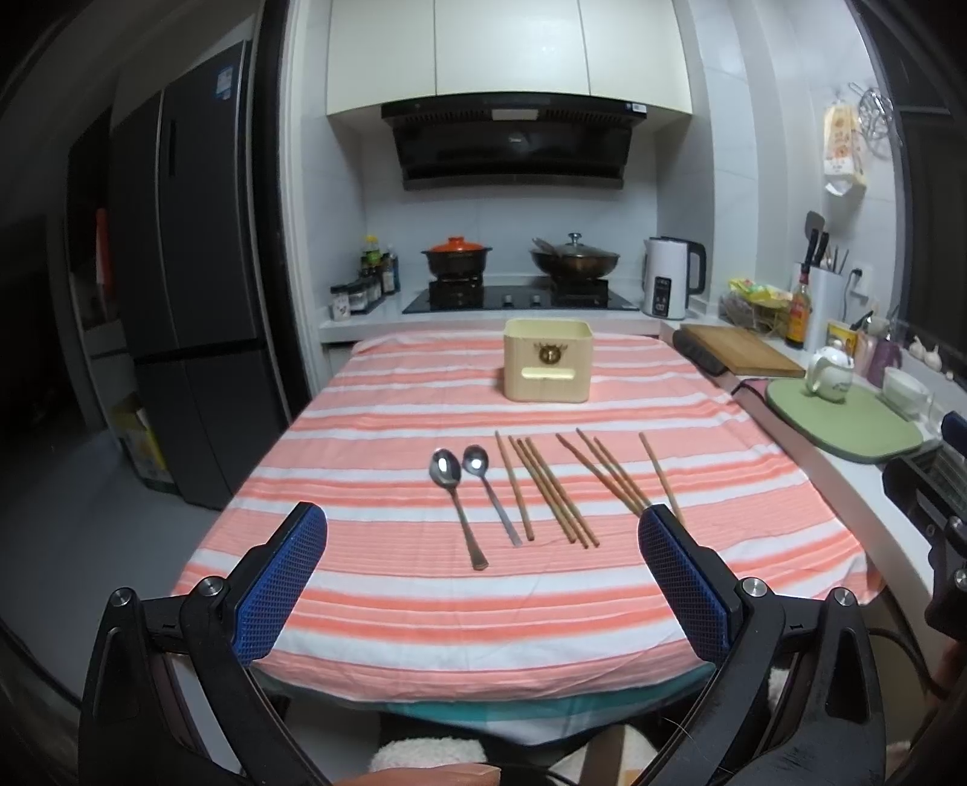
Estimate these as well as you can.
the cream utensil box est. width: 6.1 in
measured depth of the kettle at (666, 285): 37.4 in
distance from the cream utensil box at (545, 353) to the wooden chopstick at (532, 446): 7.0 in
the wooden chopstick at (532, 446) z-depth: 21.8 in
